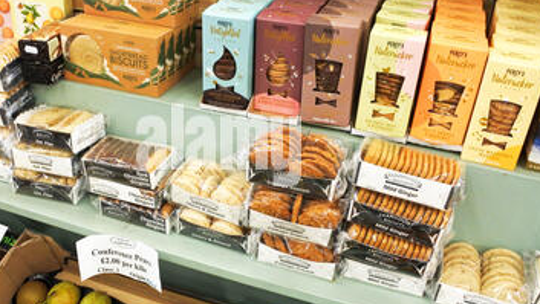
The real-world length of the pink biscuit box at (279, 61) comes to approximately 6.1 in.
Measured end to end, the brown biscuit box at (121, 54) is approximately 8.1 in.
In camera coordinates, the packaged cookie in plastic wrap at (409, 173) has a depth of 39.8 in.
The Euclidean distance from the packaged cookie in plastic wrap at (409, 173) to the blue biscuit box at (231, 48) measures 12.6 in.
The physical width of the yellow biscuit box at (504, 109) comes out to 3.0 in.
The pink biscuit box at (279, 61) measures 2.7 in across.
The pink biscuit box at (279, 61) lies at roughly 43.6 in from the camera.
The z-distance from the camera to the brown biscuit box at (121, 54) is 47.0 in.
